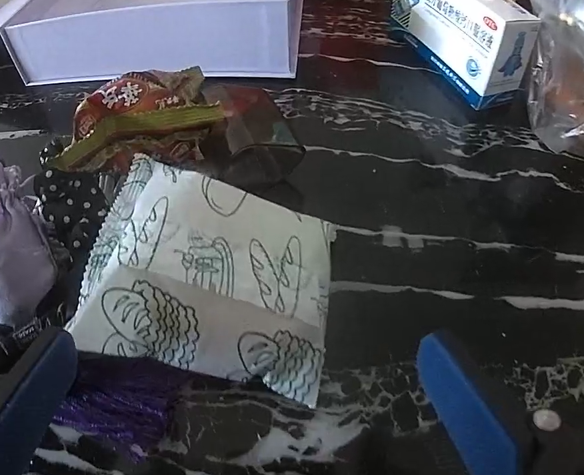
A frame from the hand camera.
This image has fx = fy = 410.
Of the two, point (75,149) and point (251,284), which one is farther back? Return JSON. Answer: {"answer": "point (75,149)"}
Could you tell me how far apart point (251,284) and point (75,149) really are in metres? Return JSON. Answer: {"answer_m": 0.100}
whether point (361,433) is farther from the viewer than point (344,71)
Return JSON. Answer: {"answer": false}
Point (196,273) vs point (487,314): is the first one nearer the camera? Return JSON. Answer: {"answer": true}
